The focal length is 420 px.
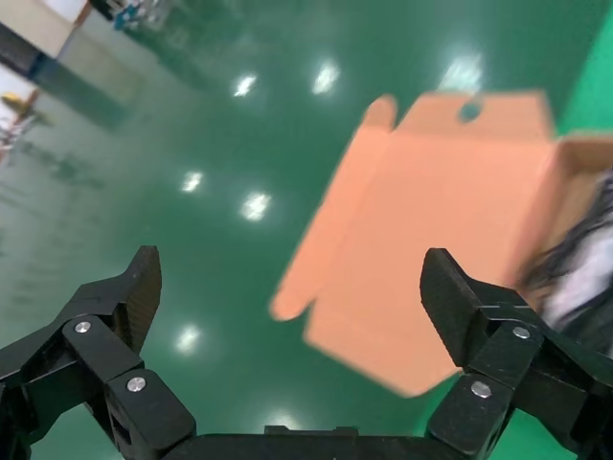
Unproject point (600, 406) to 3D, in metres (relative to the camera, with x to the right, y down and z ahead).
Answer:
(0.064, 0.039, 0.097)

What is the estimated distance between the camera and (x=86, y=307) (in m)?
0.110

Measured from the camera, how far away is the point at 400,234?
1.456 ft

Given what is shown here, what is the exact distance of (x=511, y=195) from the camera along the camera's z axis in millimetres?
394

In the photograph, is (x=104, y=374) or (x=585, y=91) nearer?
(x=104, y=374)

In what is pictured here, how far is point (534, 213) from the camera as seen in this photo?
38.6cm

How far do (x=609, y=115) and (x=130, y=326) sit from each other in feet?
1.467

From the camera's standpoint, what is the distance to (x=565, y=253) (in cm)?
36.5

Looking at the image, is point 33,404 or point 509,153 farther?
point 509,153

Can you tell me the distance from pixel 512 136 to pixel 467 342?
0.352m

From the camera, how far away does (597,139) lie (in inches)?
13.82

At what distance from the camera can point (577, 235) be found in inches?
14.33

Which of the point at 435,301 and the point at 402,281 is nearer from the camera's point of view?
the point at 435,301

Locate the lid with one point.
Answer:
[436,220]

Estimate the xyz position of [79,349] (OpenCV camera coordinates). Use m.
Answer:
(-0.053, 0.028, 0.092)

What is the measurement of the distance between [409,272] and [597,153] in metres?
0.182

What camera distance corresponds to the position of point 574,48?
44.2cm

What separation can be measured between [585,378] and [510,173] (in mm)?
339
